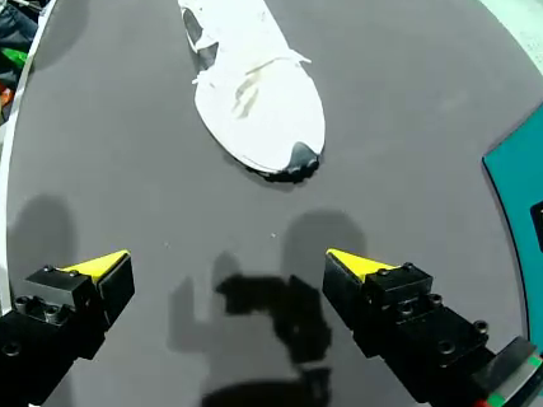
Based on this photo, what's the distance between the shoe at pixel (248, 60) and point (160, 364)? Roughly 28.7 centimeters.
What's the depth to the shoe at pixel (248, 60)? Roughly 20.4 centimeters.
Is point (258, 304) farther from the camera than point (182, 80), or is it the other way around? Point (182, 80).
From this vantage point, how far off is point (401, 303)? Roughly 7.8 centimeters.
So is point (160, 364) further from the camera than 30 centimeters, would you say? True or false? False.
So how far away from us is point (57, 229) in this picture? Roughly 24.2 centimeters.
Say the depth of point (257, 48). Roughly 20.5 centimeters.
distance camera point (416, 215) Roughly 23.7 centimeters.
